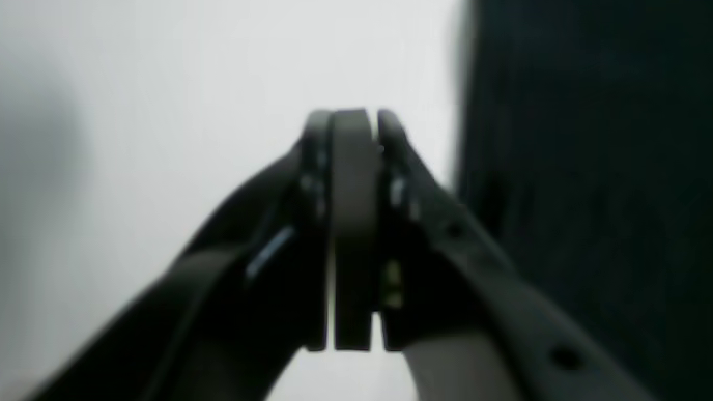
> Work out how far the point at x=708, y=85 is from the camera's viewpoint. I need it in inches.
8.4
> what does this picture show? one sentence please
a blurry close-up of a dark gripper in front of a plain whitish surface, with a large black area on the right.
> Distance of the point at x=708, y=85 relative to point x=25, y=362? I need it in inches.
11.2
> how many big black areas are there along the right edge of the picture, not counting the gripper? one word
one
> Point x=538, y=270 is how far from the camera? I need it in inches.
8.4
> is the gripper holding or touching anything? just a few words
nothing that can be made out
